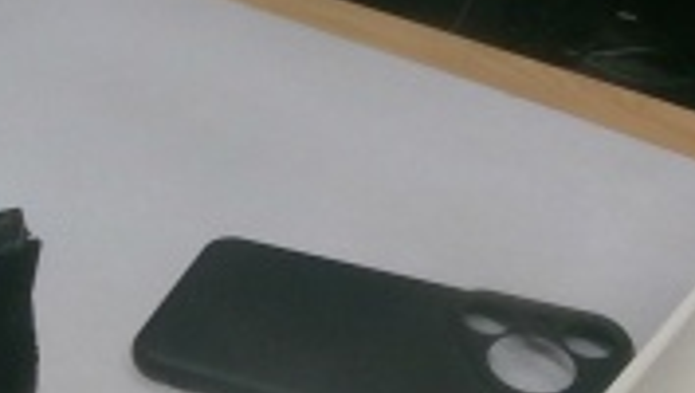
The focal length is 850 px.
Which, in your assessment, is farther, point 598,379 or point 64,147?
point 64,147

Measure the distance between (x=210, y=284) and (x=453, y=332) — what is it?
0.300 ft

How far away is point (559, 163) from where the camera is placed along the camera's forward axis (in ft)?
1.40

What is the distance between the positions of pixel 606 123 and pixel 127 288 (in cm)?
30.2

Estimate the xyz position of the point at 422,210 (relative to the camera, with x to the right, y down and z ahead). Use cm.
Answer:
(3.3, 0.6, 38.5)

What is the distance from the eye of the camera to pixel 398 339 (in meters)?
0.30

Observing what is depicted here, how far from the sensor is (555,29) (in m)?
1.97

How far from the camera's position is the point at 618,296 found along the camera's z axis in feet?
1.11

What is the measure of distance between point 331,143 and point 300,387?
17.9cm

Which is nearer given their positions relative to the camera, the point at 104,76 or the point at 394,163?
the point at 394,163

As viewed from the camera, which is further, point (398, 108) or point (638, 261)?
point (398, 108)

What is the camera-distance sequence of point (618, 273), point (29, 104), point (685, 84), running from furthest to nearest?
1. point (685, 84)
2. point (29, 104)
3. point (618, 273)

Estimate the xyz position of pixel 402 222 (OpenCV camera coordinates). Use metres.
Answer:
(0.024, 0.011, 0.376)

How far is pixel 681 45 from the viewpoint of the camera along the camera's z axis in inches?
71.10

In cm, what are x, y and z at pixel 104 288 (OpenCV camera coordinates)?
(-9.6, 3.6, 32.9)

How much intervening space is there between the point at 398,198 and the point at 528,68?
212 mm

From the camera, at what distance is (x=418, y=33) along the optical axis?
0.61 m

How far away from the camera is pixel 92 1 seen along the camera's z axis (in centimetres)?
58.6

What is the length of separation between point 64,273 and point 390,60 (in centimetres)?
25.9

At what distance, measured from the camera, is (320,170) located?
410mm

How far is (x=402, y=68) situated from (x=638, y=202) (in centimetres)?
17.1

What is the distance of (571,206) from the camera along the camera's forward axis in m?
0.39

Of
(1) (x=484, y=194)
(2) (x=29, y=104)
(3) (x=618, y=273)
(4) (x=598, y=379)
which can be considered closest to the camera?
(4) (x=598, y=379)
